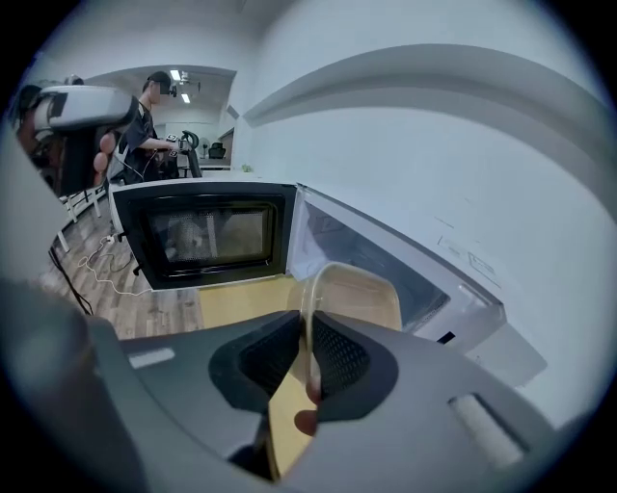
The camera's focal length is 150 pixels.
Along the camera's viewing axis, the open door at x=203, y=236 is 24.7 cm out.
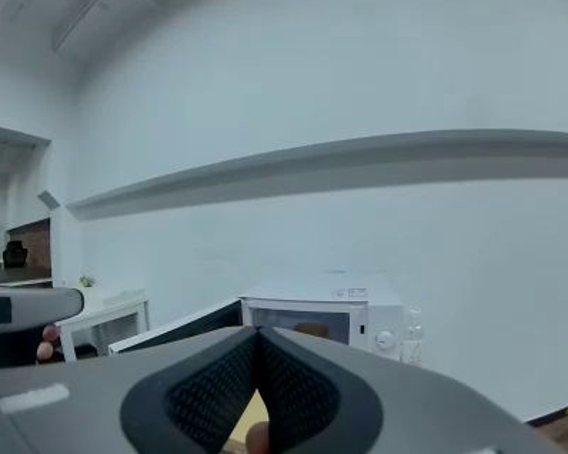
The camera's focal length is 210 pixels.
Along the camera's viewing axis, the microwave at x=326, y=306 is 53.6 cm out.
